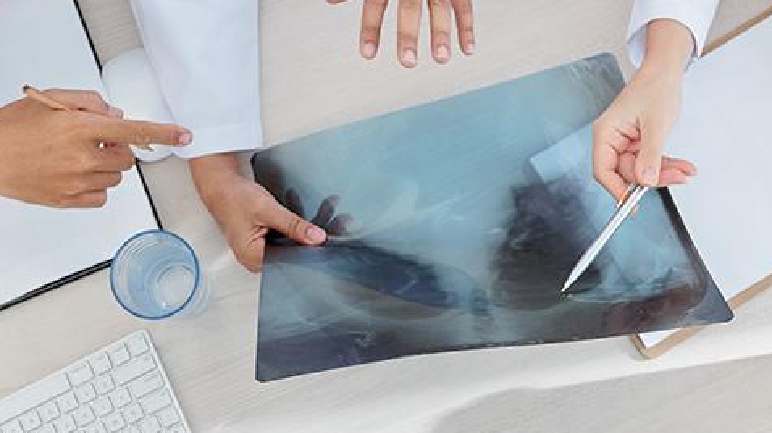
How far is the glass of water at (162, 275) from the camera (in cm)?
89.5
